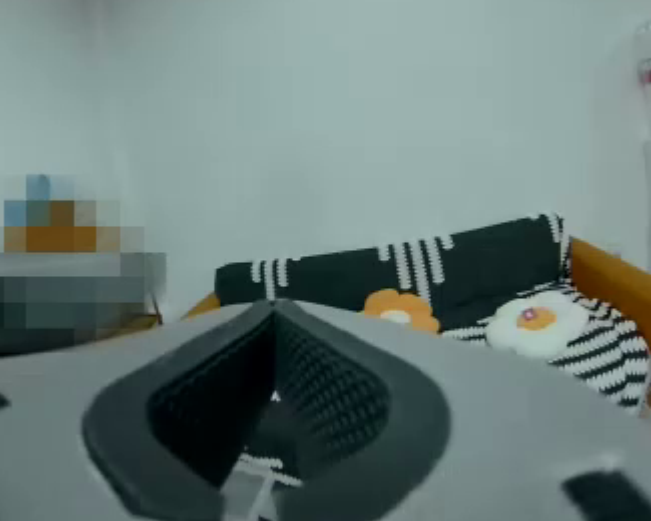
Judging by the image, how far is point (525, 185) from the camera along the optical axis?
46.56 inches

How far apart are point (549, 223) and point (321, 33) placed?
50.21 inches

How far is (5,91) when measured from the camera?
76.2 cm

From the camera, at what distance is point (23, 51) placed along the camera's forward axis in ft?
2.564

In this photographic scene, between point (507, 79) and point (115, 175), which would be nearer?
point (507, 79)

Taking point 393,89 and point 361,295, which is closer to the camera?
point 393,89

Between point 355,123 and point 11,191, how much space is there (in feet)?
5.203

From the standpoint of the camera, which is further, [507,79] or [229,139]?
[229,139]

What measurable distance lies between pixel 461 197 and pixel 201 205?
1217 millimetres

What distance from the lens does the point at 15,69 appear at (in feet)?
2.537

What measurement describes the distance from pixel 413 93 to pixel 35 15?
2003mm

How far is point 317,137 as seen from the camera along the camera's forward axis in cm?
123.8

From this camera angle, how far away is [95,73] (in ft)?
3.960

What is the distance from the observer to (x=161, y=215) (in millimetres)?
1491

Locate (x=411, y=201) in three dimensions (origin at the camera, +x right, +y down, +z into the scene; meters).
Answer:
(0.369, -0.237, 1.276)

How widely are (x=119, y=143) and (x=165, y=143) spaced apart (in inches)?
13.67

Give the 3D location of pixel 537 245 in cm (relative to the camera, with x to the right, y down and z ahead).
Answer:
(86.8, -1.1, 117.5)

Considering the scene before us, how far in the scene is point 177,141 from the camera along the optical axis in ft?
4.391

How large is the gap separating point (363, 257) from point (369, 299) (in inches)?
6.96

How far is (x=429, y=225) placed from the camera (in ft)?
4.266

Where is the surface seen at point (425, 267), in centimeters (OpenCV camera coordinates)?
(40.8, 3.8, 127.4)
